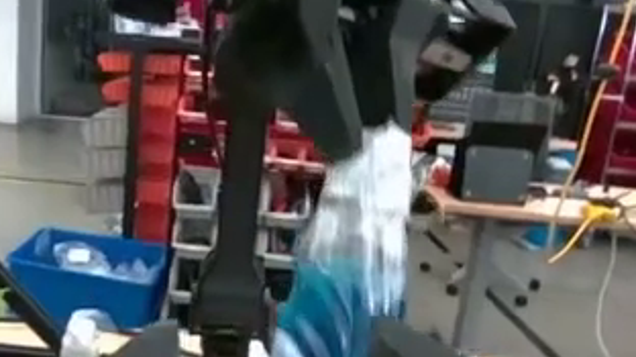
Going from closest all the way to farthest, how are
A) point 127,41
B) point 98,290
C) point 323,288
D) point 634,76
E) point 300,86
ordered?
point 323,288 < point 300,86 < point 98,290 < point 127,41 < point 634,76

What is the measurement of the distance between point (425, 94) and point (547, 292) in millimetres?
3782

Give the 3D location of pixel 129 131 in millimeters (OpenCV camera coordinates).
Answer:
(-760, -190, 2574)

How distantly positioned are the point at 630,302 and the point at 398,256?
4065 mm

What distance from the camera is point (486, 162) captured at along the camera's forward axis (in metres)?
2.347

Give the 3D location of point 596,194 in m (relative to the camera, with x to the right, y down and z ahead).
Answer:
(0.982, 0.067, 2.573)

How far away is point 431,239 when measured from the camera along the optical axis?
14.065ft

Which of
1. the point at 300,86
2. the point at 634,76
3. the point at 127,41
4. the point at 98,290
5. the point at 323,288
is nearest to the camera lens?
the point at 323,288

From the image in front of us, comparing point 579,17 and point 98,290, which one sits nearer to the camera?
point 98,290

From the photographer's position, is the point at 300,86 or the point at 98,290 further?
the point at 98,290

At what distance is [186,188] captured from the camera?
235.6 centimetres

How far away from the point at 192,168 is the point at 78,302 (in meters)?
0.624

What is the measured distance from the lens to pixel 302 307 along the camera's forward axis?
0.761 feet

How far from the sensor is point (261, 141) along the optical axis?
2.114 feet

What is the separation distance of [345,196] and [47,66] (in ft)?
17.715

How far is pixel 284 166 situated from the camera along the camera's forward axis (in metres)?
2.317

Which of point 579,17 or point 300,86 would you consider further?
point 579,17

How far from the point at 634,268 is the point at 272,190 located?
314.5 centimetres

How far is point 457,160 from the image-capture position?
2387 millimetres

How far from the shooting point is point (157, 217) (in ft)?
8.514

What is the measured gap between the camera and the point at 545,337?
3253 mm

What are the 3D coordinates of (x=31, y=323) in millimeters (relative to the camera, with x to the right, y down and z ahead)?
(-303, 153, 648)

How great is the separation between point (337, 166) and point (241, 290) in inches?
17.84
